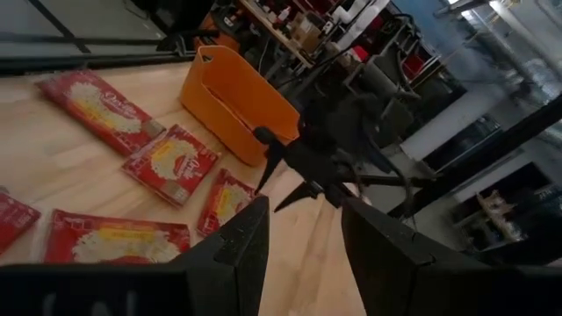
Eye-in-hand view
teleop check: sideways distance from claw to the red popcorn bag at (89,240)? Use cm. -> The sideways correction needed to align the end effector with the red popcorn bag at (89,240) is 23.0 cm left.
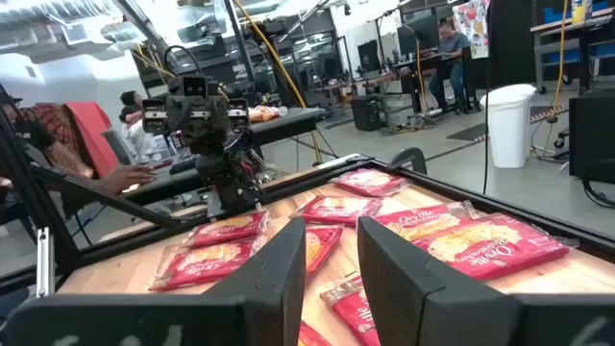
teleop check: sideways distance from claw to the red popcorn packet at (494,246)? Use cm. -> The sideways correction needed to align the end effector with the red popcorn packet at (494,246) is 22.2 cm right.
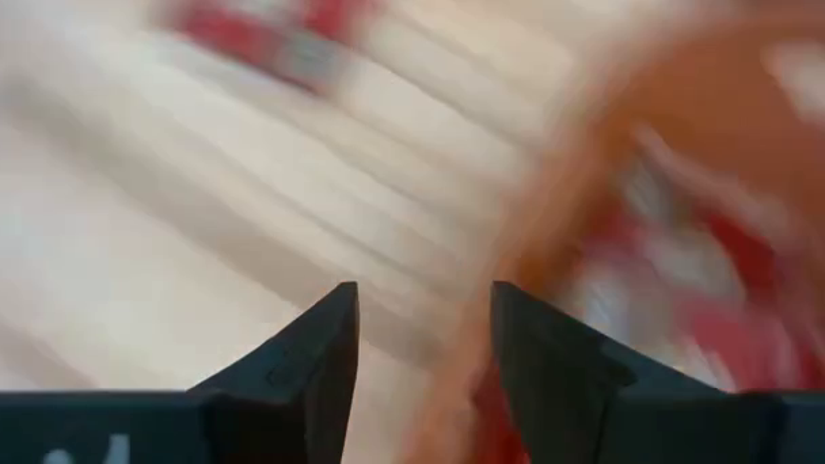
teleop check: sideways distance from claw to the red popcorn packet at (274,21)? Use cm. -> The sideways correction needed to align the end effector with the red popcorn packet at (274,21) is 7.8 cm left.
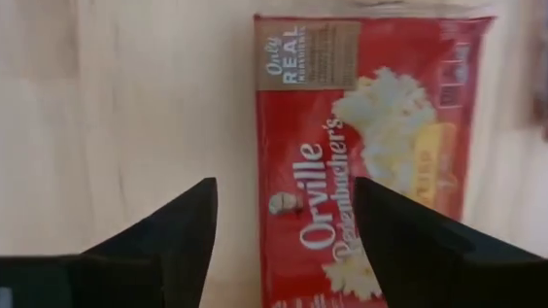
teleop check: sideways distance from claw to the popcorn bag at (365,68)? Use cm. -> The sideways correction needed to align the end effector with the popcorn bag at (365,68) is 3.6 cm right.
